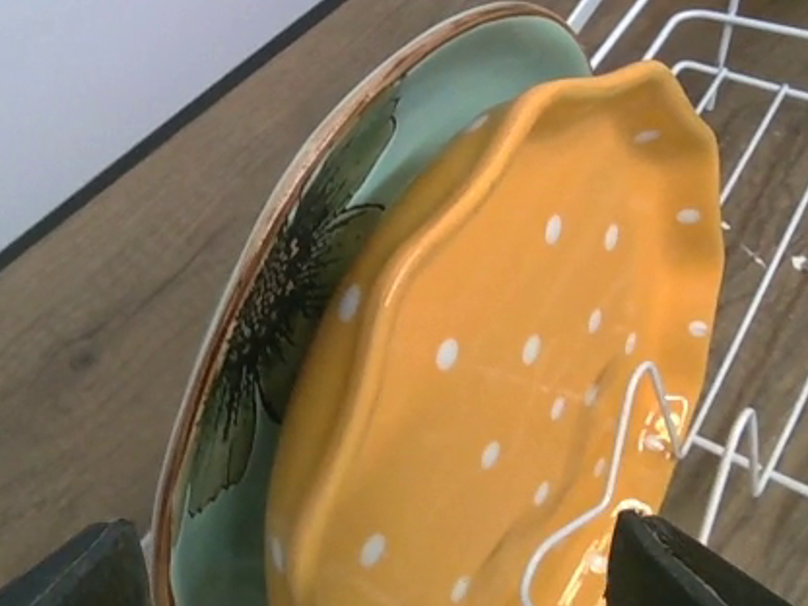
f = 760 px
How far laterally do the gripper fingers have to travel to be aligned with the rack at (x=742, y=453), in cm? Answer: Around 14.3 cm to the right.
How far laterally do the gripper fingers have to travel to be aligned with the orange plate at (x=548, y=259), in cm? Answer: Around 4.4 cm to the right.
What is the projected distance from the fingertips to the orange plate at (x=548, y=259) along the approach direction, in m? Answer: The orange plate at (x=548, y=259): 0.110 m.
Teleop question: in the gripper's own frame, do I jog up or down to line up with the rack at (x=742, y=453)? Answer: The gripper should go down.
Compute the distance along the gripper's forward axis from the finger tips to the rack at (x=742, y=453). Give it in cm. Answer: Around 16.8 cm forward.
